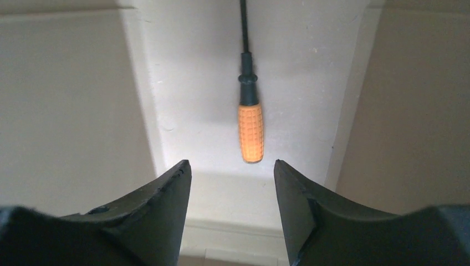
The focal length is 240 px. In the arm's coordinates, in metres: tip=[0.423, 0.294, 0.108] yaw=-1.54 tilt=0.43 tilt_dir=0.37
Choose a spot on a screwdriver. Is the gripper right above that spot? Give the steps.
Screwdriver: at (250, 129)
Where the gripper would land: (245, 120)
Error right in the image ≈ 0.004 m
Error up in the image ≈ -0.009 m
Image right, in the arm's axes = (cos(yaw), sin(yaw)) = (cos(-1.54), sin(-1.54)) = (0.031, -1.000)
Image up, in the arm's axes = (-sin(yaw), cos(yaw)) = (1.000, 0.031)
Move = error right × image right + error up × image up = 0.004 × (0.031, -1.000) + (-0.009) × (1.000, 0.031) = (-0.009, -0.004) m
New position = tip + move = (0.423, 0.294) + (-0.009, -0.004) = (0.414, 0.290) m
Distance to move = √((-0.009)² + (-0.004)²) = 0.010 m
Lined up (within 0.02 m)? 0.010 < 0.02, so yes
